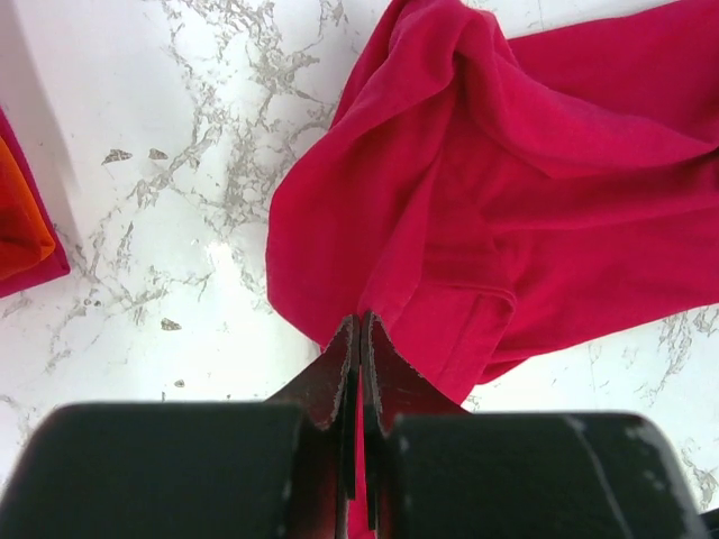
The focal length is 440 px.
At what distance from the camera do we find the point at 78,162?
22.1 centimetres

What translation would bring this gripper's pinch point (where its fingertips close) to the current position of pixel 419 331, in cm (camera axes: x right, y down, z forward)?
(3.1, 1.4, 9.0)

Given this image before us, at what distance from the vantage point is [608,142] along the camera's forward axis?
21.0 cm

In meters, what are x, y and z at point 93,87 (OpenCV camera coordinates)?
(-0.136, -0.092, 0.217)

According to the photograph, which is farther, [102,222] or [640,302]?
[640,302]

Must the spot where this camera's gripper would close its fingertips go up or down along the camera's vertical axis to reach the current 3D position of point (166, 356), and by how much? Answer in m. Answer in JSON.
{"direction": "down", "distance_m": 0.028}

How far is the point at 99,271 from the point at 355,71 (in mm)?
167

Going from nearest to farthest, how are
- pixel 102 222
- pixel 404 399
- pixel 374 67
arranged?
pixel 404 399 → pixel 374 67 → pixel 102 222

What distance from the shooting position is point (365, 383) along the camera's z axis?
0.091 meters

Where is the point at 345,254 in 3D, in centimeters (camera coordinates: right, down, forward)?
(-1.0, -0.8, 22.2)

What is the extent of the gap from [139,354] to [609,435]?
0.251 meters

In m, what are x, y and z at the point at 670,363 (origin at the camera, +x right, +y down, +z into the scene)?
(0.197, 0.060, 0.282)

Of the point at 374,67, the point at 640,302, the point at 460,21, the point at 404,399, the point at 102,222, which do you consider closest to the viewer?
the point at 404,399

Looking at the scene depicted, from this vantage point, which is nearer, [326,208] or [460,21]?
[460,21]

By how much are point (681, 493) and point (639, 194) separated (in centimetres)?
25.6

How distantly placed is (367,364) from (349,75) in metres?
0.162

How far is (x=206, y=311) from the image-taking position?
0.239 metres

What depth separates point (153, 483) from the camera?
0.030 metres

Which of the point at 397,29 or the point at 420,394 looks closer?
the point at 420,394

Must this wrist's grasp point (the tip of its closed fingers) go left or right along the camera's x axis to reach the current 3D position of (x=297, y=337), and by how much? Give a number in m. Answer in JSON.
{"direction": "left", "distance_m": 0.037}

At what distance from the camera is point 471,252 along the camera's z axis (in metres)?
0.238

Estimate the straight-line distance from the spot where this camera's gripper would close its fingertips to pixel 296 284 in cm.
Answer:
8.8

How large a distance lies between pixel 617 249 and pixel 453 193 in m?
0.109

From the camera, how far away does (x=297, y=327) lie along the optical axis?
0.240 metres

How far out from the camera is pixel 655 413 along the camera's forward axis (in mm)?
286

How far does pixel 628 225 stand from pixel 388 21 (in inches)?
7.06

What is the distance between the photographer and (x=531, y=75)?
0.781ft
